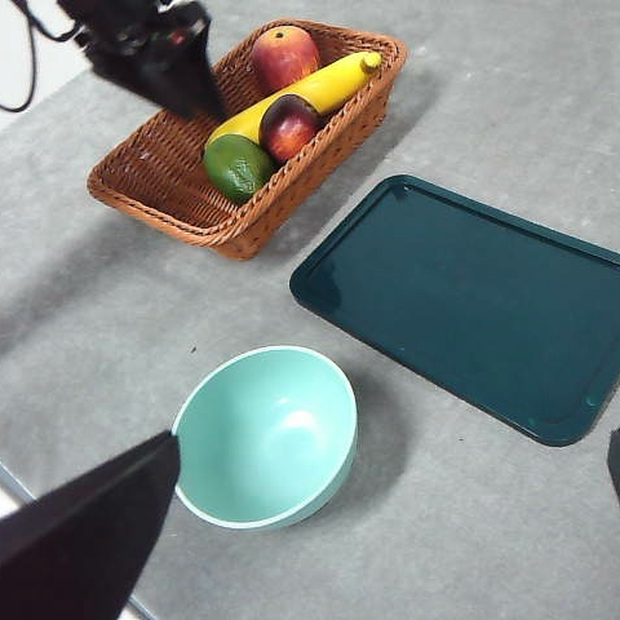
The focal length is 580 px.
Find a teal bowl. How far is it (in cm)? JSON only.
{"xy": [265, 438], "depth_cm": 40.7}
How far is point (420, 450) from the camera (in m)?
0.391
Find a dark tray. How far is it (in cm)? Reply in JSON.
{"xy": [481, 302], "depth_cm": 44.7}
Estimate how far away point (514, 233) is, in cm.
48.1
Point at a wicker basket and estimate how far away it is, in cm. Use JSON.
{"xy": [165, 195], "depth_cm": 58.4}
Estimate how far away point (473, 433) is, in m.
0.391
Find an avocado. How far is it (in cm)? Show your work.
Location: (240, 165)
Endpoints: (214, 185), (257, 142)
Span in pixels = sqrt((257 - 214)^2 + (185 - 142)^2) = 61 px
True span: about 5.5 cm
Depth = focal length * true span / span in pixels = 580 * 5.5 / 61 = 52.3 cm
